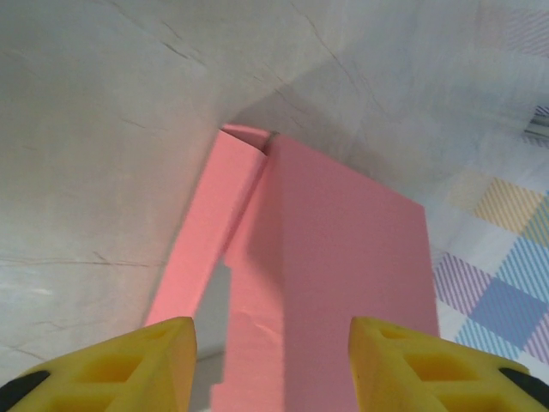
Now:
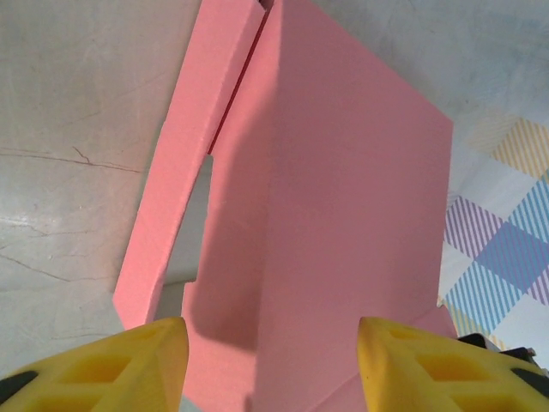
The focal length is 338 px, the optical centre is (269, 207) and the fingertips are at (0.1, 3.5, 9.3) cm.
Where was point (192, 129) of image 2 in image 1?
[206, 240]
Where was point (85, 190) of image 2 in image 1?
[100, 286]
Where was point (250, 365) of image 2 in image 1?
out of view
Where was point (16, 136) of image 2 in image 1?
[48, 248]
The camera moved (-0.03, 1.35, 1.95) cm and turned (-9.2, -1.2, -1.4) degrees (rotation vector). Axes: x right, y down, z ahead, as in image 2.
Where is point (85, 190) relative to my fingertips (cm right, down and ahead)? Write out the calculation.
Match in image 1: (100, 286)
Lens distortion: small
Corrected for the turn = (100, 286) rotated by (9.2, 1.2, 1.4) degrees = (111, 226)
Shift in y = 226 - 190 = 36 px
Pixels from centre = 226 - 207 = 19 px
Depth = (focal length * move down - pixels from centre * move ahead) / shift = (338 * 1.35 - 19 * 1.95) / 36 = (456.3 - 37.05) / 36 = 419.25 / 36 = 11.6 cm
Right of the camera = (x - centre x) * depth / focal length = (85 - 269) * 11.6 / 338 = -6.3 cm
Down from the camera = (y - centre y) * depth / focal length = (190 - 207) * 11.6 / 338 = -0.6 cm
From the fingertips = (right, down, depth) - fingertips = (-6.3, -0.6, 11.6) - (0.1, 3.5, 9.3) = (-6.4, -4.1, 2.3) cm
Between the fingers? no
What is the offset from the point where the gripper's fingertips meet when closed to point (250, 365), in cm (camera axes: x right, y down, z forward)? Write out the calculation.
Match in image 1: out of view, so can't triangulate
Depth by eye ~ 10.8 cm
Right of the camera = (x - centre x) * depth / focal length = (250 - 269) * 10.8 / 338 = -0.6 cm
Down from the camera = (y - centre y) * depth / focal length = (365 - 207) * 10.8 / 338 = 5.0 cm
From the fingertips = (right, down, depth) - fingertips = (-0.6, 5.0, 10.8) - (0.1, 3.5, 9.3) = (-0.7, 1.5, 1.5) cm
Between the fingers? no
